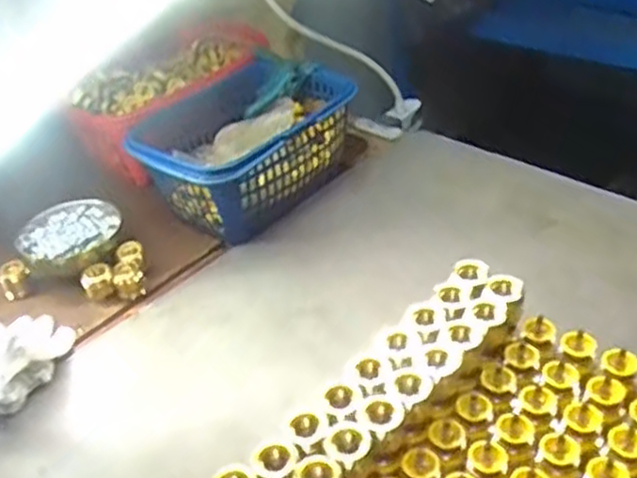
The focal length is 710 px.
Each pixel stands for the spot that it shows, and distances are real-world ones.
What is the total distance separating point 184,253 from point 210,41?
33.8 cm

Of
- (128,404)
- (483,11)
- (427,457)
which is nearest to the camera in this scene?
(427,457)

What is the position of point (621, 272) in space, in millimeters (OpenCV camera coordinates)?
(282, 31, 676)

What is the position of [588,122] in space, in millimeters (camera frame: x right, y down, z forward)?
(581, -250, 1560)

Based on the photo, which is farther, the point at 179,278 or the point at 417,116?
the point at 417,116

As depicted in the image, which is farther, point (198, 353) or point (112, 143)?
point (112, 143)

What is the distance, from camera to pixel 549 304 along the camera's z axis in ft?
2.071

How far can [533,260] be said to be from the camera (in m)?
0.690

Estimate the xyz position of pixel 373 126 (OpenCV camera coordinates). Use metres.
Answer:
(0.071, -0.146, 0.932)

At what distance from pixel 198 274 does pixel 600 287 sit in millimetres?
392

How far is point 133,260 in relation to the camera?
0.731m

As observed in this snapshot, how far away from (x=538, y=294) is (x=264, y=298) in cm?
24.8

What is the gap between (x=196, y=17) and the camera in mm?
944

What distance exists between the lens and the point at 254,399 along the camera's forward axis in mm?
606

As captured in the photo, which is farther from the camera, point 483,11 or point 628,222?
point 483,11

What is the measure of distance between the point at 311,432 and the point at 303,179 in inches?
14.25

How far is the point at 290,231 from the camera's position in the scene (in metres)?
0.733

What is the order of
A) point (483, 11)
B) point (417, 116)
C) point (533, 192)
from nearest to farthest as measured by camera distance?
1. point (533, 192)
2. point (417, 116)
3. point (483, 11)

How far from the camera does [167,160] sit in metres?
0.771

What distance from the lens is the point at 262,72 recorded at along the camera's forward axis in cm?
88.0

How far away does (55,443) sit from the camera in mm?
589

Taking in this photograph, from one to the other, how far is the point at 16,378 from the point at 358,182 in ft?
1.376

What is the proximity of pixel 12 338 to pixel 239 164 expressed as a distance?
26.7cm
